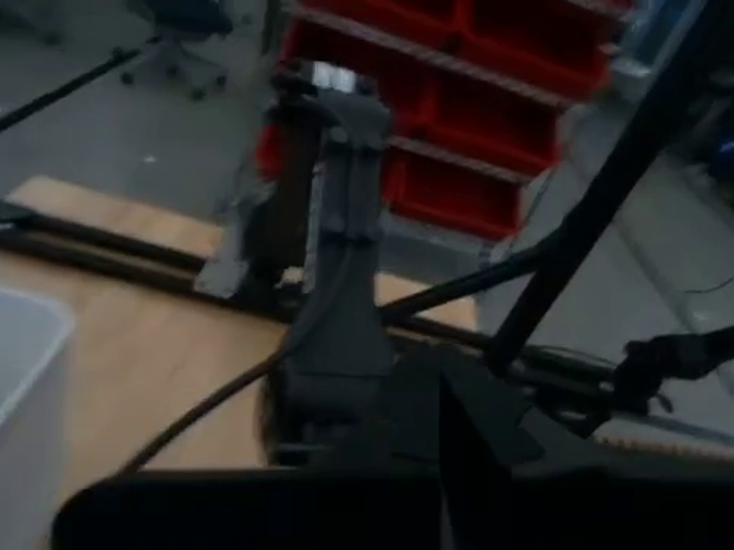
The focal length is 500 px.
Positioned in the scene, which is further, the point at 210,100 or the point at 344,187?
the point at 210,100

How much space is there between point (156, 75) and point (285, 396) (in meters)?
3.08

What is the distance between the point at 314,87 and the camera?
0.38 metres

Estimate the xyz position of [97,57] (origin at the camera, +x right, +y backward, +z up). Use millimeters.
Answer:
(-1476, -2789, 1195)

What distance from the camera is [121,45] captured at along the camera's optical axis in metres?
3.02

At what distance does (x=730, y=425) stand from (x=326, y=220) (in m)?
2.43

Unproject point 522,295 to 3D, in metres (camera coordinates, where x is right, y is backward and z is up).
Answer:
(0.210, -0.658, -0.028)

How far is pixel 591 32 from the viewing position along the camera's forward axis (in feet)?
2.32

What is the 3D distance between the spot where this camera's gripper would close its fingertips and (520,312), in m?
0.59

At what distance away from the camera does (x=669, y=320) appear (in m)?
2.43

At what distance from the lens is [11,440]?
0.960ft

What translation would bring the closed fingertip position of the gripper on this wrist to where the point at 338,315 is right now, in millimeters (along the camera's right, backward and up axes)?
(-32, -172, -3)

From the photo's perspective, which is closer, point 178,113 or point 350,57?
point 350,57

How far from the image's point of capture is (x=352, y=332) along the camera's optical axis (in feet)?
0.91

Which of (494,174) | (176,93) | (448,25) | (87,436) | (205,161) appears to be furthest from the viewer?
(176,93)

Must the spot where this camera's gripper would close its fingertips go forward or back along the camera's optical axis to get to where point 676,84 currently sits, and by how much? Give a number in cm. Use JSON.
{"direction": "forward", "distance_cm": 35.1}

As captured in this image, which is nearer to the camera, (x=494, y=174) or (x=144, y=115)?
(x=494, y=174)

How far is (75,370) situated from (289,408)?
0.41 metres

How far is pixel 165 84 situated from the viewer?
2.81 m

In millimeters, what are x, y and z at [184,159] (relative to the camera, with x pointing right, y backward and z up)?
(-812, -2255, 514)

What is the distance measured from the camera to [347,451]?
6.2 centimetres

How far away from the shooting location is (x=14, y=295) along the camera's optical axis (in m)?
0.34

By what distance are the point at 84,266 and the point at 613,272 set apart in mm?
2642

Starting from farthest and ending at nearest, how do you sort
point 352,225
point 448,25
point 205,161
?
point 205,161 → point 448,25 → point 352,225

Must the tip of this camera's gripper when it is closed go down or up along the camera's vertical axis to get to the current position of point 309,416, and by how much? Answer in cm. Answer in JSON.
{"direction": "down", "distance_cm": 5.2}

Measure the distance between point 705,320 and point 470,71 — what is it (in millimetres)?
2545

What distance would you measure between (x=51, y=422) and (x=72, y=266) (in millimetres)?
367
